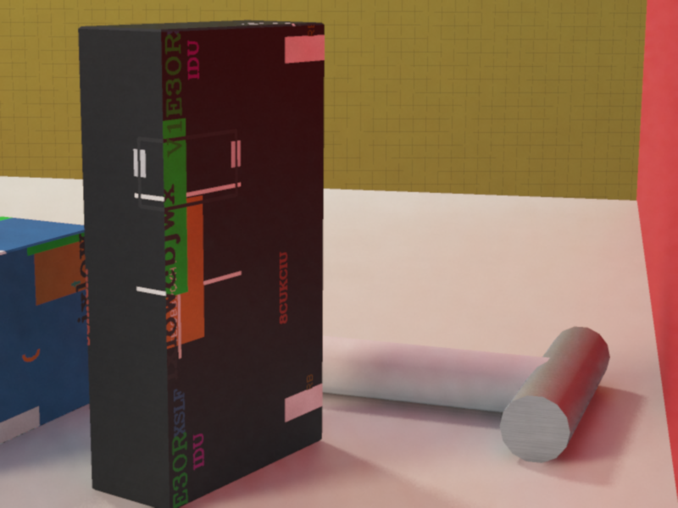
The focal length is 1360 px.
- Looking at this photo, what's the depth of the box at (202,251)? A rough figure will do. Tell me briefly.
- Maybe 18 inches.
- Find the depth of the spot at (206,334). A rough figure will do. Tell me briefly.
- Maybe 19 inches.
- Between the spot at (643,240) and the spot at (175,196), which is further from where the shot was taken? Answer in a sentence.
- The spot at (643,240), it's more distant.
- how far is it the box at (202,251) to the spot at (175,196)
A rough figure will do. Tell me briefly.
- Somewhere around 1 inch.
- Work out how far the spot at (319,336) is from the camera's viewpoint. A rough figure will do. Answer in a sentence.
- I'd estimate 21 inches.
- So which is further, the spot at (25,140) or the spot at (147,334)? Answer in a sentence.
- The spot at (25,140) is deeper.
